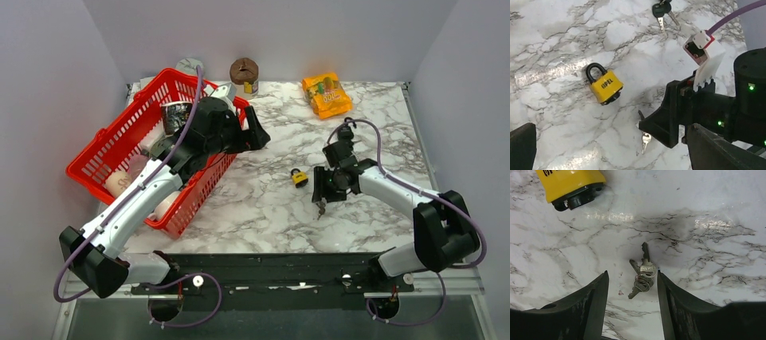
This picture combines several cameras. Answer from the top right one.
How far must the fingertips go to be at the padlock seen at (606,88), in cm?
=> 28.5 centimetres
